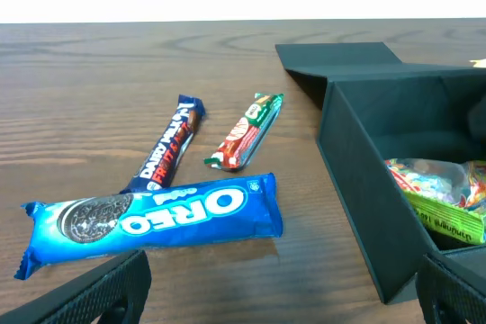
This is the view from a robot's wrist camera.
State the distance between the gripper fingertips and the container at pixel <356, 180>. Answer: Around 162 mm.
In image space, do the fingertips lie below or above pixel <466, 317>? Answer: Above.
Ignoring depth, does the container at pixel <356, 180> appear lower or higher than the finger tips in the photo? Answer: Higher.
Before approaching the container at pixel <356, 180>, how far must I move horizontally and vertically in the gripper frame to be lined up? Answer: Right by 63 mm, down by 48 mm.
